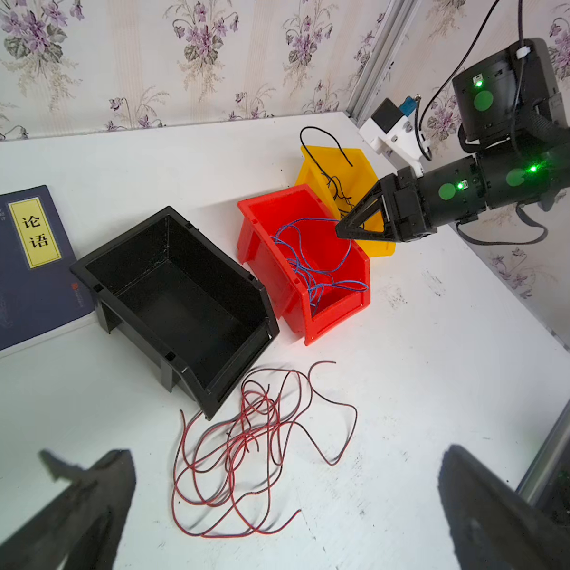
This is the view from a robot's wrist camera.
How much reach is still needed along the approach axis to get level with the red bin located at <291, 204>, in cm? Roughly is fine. The red bin located at <291, 204> is 39cm ahead.
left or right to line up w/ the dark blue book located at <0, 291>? left
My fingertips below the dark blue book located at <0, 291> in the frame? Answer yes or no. Yes.
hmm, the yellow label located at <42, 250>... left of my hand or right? My answer: left.
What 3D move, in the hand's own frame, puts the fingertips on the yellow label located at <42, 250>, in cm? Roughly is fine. Go 27cm left, 5cm down and 27cm forward.
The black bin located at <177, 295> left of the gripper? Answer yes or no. yes
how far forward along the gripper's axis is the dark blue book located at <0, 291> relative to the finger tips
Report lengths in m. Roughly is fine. That'd be 0.22m.
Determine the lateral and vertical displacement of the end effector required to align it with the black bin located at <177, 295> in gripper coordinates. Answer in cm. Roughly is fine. Shift 13cm left and 10cm down.
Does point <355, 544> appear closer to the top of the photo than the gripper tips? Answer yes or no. No.
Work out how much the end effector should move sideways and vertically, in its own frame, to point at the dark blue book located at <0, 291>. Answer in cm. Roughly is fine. Shift 29cm left and 7cm down.
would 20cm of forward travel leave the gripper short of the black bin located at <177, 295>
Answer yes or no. yes
